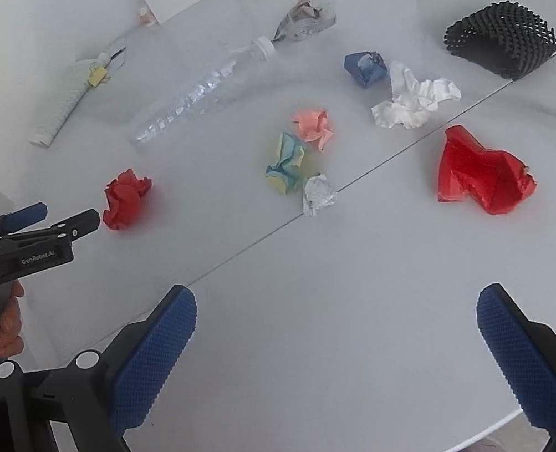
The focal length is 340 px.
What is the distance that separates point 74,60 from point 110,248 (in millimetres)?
691

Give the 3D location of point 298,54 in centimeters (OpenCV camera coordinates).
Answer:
(2.2, -23.2, 42.5)

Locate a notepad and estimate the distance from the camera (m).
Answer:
(65, 99), 0.653 m

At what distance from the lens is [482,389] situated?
0.191 m

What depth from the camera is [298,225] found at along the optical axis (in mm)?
307

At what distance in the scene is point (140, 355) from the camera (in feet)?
0.267

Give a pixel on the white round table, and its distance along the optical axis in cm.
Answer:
(392,382), 22.1 cm

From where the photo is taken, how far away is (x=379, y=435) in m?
0.207

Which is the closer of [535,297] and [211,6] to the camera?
[535,297]

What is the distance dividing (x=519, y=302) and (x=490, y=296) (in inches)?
6.40

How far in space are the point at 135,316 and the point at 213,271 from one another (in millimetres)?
107

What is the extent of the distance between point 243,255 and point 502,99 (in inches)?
12.04

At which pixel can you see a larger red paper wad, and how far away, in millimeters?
(484, 174), 233 millimeters

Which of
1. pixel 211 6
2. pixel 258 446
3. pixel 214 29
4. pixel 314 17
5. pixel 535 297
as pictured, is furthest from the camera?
pixel 211 6

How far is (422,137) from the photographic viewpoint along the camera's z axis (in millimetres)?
297

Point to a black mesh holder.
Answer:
(503, 41)

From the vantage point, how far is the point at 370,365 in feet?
0.763

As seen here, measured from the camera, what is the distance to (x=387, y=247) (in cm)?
26.6

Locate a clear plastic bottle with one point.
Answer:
(204, 96)

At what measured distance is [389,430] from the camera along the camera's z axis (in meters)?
0.205

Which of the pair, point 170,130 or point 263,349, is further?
point 170,130

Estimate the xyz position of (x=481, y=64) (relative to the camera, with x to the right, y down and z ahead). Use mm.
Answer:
(225, -181, 302)

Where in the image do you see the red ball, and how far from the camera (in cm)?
(127,199), 36.9 cm
